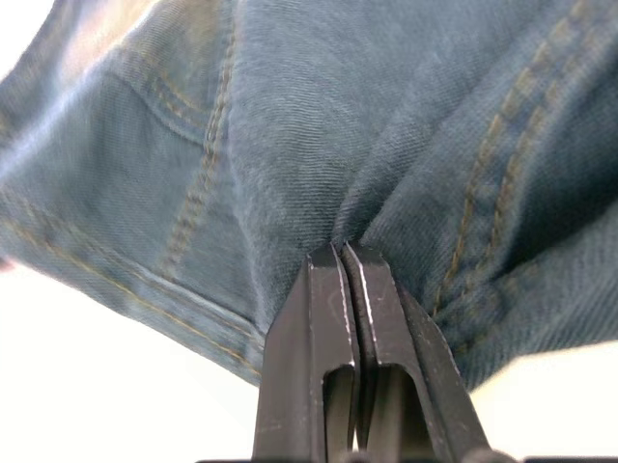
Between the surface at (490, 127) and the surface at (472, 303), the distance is 1.5 in.
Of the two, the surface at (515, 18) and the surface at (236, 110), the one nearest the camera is the surface at (515, 18).
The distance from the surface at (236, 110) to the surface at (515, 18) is 2.9 in.
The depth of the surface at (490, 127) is 3.2 in.
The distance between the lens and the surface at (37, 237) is 4.6 in.
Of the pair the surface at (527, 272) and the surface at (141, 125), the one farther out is the surface at (141, 125).
